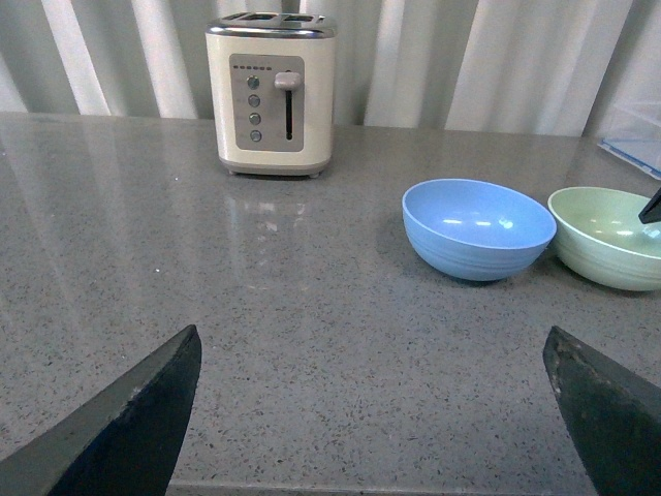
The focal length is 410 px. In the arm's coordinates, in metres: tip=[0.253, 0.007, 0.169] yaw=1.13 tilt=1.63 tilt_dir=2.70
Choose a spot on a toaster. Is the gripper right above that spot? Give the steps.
Toaster: pixel (272, 61)
Where the gripper would land: below the picture
Offset right in the picture ≈ -0.075 m
Offset up in the picture ≈ 0.431 m
Picture right, in the arm's axes = (cos(yaw), sin(yaw)) = (cos(1.13), sin(1.13)) = (0.427, 0.904)
Picture up, in the arm's axes = (-sin(yaw), cos(yaw)) = (-0.904, 0.427)
Move = offset right × picture right + offset up × picture up = -0.075 × (0.427, 0.904) + 0.431 × (-0.904, 0.427) = (-0.422, 0.116) m
Target = tip + move = (0.253, 0.007) + (-0.422, 0.116) = (-0.169, 0.123) m
Length of the move = √((-0.422)² + 0.116²) = 0.438 m
Lined up (within 0.02 m)? 0.438 ≥ 0.02, so no
